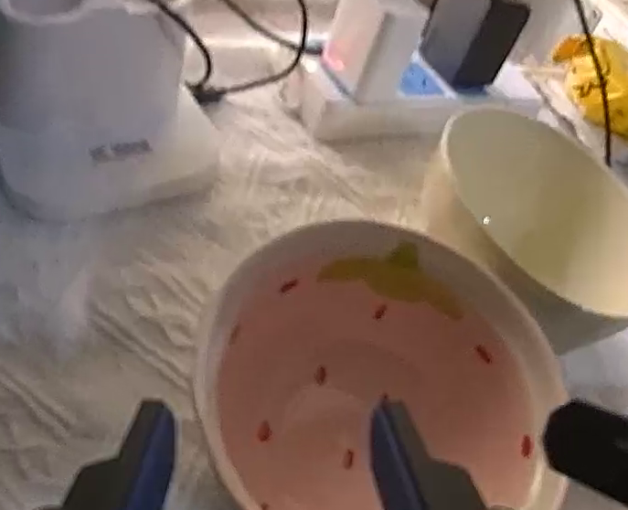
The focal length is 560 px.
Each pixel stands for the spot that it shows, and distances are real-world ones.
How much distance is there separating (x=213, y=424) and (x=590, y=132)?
36.9 cm

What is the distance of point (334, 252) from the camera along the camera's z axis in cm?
18.7

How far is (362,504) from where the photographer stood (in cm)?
17.8

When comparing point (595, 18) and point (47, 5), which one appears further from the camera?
point (595, 18)

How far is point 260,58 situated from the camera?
320mm

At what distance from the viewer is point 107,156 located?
231 mm

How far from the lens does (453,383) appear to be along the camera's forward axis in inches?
7.82

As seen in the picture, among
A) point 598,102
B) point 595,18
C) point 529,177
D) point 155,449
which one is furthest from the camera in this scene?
point 595,18

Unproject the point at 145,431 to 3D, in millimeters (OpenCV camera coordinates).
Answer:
(-32, 34, 99)

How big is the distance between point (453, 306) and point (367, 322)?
32mm

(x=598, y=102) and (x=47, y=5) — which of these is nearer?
(x=47, y=5)

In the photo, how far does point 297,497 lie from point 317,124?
0.632 feet

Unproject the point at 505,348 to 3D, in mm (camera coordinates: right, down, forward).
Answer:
(67, 32, 187)

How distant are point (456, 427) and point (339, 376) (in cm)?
4.8

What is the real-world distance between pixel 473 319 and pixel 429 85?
183mm

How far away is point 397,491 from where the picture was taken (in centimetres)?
9.3

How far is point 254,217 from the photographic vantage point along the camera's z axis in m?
0.250

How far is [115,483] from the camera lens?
8.3cm

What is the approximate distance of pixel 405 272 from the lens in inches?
7.71

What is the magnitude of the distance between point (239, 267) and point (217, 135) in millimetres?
124

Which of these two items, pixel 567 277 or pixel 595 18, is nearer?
pixel 567 277

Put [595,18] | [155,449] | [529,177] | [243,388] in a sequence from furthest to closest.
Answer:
1. [595,18]
2. [529,177]
3. [243,388]
4. [155,449]

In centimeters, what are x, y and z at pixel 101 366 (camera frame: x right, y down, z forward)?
(-7.4, 3.9, 18.2)
